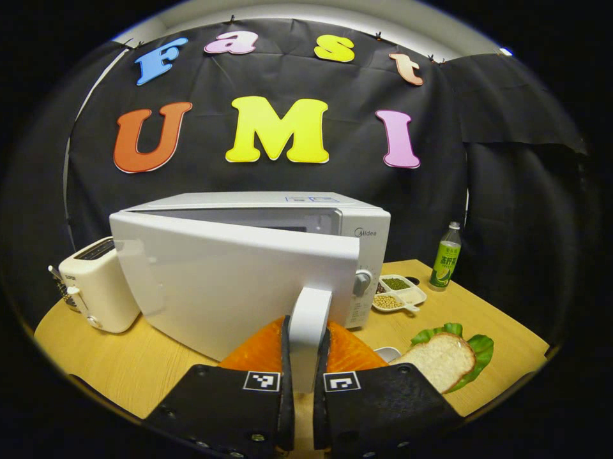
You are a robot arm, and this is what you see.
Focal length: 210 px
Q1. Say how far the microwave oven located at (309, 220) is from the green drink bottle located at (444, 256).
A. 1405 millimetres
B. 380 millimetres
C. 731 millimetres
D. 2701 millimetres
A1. B. 380 millimetres

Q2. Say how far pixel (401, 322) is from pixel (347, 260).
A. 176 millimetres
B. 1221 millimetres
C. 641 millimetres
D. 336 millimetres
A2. D. 336 millimetres

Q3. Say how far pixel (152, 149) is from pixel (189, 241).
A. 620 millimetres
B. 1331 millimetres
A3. A. 620 millimetres

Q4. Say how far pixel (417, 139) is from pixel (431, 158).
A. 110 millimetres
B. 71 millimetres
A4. A. 110 millimetres

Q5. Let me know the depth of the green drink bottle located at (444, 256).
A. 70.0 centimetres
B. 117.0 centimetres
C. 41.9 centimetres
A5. C. 41.9 centimetres

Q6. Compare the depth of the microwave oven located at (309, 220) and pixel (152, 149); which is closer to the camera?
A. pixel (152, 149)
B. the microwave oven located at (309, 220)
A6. B. the microwave oven located at (309, 220)

